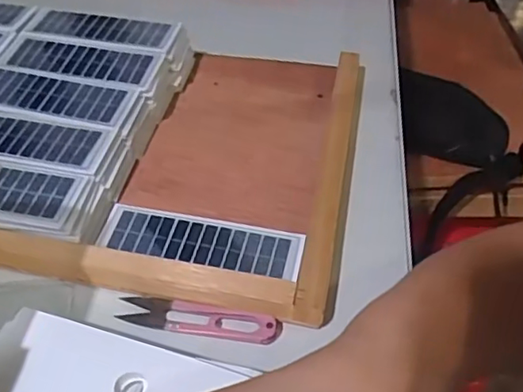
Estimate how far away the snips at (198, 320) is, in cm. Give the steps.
Edges: (123, 301), (282, 328)
Actual size: about 10.3 cm
Apparent size = sqrt((282 - 123)^2 + (328 - 301)^2) = 161 px
Focal length: about 590 px
Depth = focal length * actual size / apparent size = 590 * 10.3 / 161 = 37.7 cm
